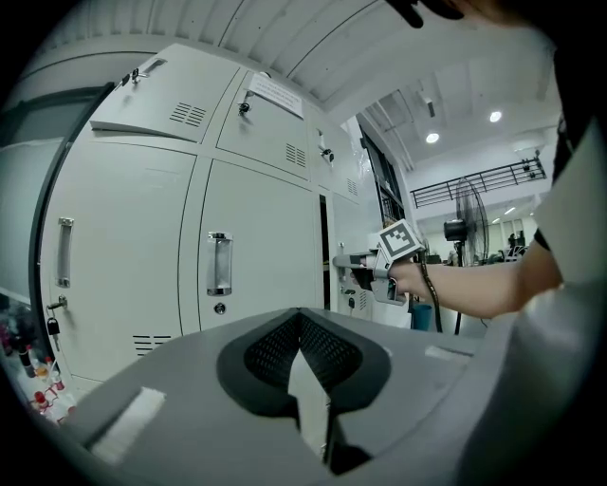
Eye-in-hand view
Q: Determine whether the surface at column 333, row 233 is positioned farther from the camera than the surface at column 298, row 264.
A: yes
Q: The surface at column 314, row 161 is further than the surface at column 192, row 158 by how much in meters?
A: 0.222
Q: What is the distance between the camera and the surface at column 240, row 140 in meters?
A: 0.272
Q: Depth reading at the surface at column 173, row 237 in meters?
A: 0.179
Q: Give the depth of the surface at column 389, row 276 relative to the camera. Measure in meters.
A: 0.254
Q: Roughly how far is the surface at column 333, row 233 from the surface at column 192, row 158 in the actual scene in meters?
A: 0.394
